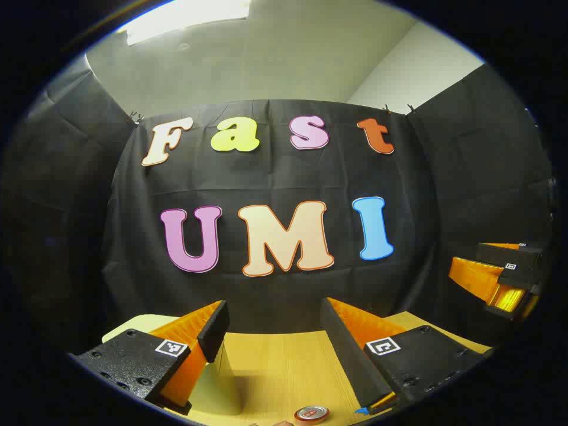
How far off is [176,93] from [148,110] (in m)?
0.53

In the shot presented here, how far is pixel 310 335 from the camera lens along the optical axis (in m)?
0.59

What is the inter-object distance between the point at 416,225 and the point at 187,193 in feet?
3.31

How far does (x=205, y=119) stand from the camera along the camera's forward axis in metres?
0.79

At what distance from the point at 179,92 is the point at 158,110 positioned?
1.554 ft

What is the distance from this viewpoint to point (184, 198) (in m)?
0.69

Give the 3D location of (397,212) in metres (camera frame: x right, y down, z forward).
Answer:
(0.505, -0.004, 0.729)

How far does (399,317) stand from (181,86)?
9.354 feet

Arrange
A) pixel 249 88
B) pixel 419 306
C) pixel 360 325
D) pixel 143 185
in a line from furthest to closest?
1. pixel 249 88
2. pixel 143 185
3. pixel 419 306
4. pixel 360 325

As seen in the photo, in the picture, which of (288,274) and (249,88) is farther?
(249,88)

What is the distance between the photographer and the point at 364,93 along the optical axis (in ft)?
4.95

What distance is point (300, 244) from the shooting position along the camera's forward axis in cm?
68.7

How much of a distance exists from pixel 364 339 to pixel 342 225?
2.166 ft

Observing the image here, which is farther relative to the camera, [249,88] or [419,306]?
[249,88]

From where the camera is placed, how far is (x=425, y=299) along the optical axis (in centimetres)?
56.6

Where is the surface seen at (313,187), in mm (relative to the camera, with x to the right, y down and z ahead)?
(120, -117, 742)

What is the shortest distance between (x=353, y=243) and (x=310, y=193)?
27.9 cm

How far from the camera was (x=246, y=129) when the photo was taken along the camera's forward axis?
788 mm

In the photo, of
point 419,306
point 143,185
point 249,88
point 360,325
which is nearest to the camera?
point 360,325

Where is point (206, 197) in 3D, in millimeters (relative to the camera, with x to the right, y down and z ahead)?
(-304, -71, 699)

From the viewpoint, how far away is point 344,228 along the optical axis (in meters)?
0.70

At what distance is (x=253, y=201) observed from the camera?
0.71 metres

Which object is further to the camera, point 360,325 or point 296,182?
point 296,182
